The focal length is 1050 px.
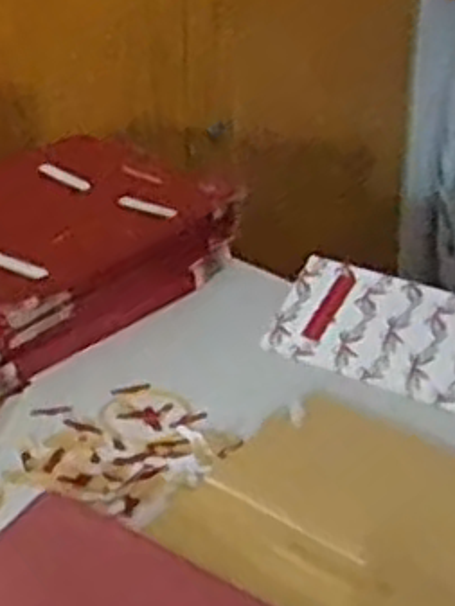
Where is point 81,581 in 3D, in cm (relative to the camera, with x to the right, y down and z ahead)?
(-7.4, 14.0, 54.3)

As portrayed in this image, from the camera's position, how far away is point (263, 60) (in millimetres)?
1489

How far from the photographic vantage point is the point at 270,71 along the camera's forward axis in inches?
58.90

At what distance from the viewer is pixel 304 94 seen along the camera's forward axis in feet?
4.94

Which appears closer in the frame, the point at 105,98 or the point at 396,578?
the point at 396,578

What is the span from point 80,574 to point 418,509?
0.19 m

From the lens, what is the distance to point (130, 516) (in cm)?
60.7

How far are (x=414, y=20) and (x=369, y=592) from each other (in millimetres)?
1063

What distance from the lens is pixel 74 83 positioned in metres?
1.11

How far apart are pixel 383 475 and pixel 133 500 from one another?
0.14 meters

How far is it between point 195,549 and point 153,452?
8.9cm

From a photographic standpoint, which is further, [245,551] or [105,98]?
[105,98]

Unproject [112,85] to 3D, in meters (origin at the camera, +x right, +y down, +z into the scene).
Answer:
(-0.125, -0.238, 1.129)

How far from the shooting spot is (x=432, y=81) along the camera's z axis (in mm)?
1510

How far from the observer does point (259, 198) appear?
1564 mm

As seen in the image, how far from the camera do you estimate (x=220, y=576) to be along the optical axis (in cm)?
57.3

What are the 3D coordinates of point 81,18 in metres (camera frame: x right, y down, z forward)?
(-0.151, -0.296, 1.069)

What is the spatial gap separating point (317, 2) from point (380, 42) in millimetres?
109

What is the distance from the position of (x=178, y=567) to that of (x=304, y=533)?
0.08 meters

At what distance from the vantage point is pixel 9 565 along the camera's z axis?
1.813 ft
